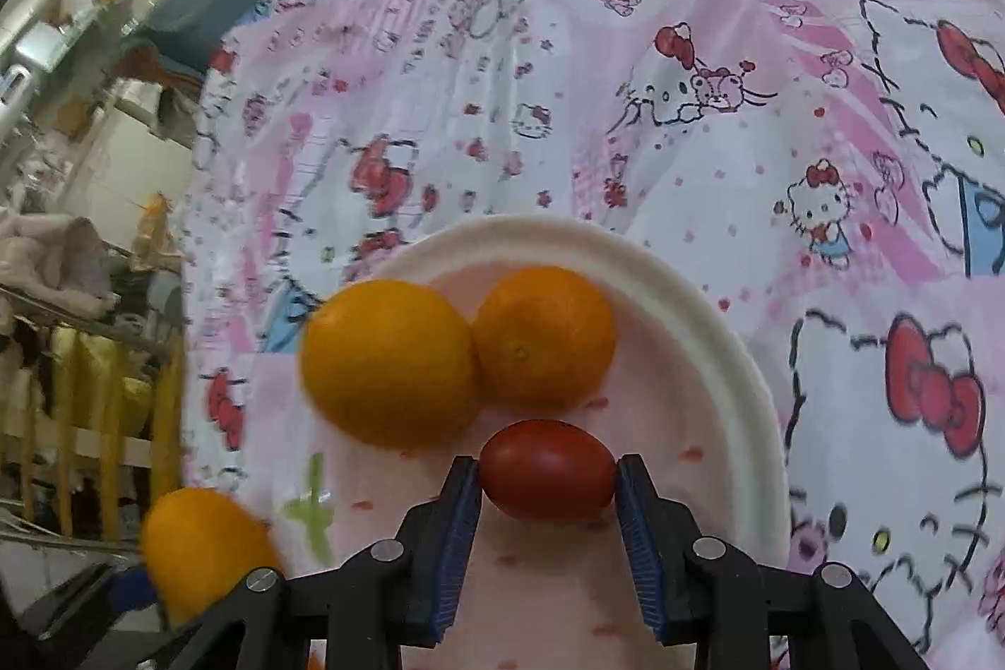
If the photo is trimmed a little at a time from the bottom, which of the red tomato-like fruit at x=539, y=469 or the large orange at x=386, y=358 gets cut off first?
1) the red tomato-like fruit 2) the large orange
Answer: 1
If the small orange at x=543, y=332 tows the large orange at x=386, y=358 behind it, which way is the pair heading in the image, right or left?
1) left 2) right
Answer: 2
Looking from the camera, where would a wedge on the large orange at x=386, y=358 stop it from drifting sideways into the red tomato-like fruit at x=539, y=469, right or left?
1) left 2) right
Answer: 2
